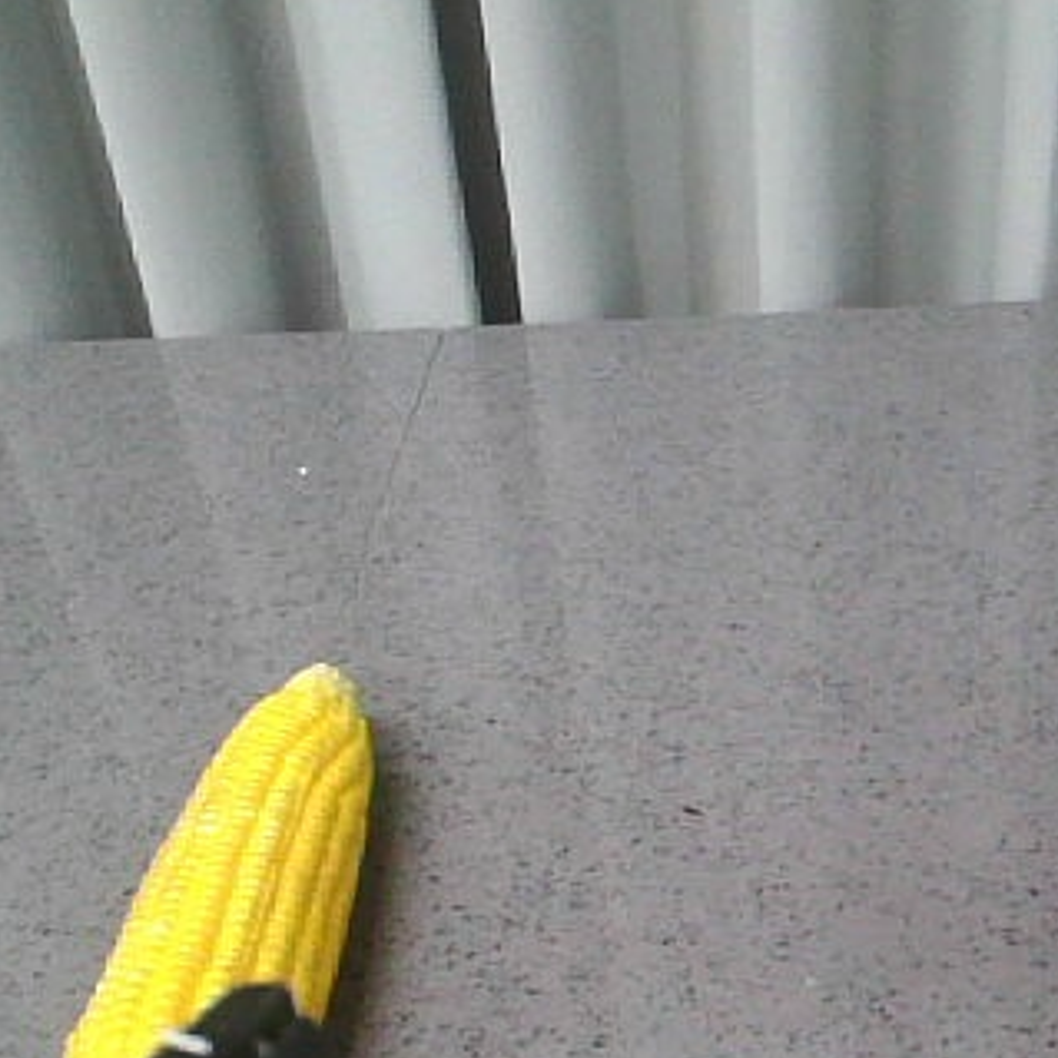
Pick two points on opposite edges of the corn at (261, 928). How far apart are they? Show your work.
Physical span ≈ 4.9 cm
Opposite edges: (146, 873), (335, 963)
Apparent span = √((335 - 146)² + (963 - 873)²) = 209 px
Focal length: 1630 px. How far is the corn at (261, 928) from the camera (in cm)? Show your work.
Distance from the camera = focal length · physical span / apparent span = 1630 · 4.9 / 209 = 38.2 cm
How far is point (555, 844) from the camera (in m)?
0.459
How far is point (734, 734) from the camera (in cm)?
49.7
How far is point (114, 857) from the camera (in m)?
0.461
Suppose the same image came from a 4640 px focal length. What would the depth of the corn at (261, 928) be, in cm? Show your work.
Distance from the camera = focal length · physical span / apparent span = 4640 · 4.9 / 209 = 108.8 cm
